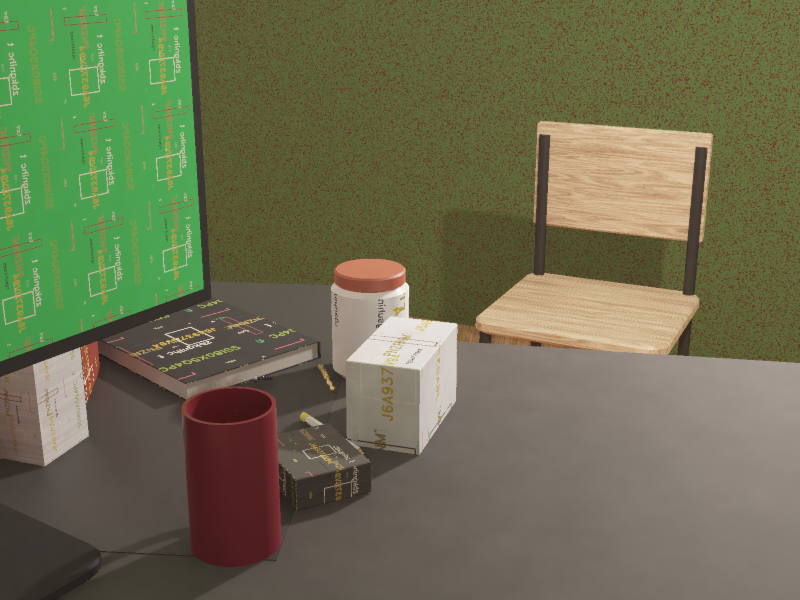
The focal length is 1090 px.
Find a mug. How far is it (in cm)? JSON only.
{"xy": [232, 475], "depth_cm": 76.8}
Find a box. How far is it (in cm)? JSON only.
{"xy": [320, 467], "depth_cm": 87.7}
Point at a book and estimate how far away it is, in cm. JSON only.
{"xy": [207, 348], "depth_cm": 114.9}
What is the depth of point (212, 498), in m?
0.775
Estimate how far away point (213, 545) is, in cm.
78.7
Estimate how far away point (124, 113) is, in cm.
82.4
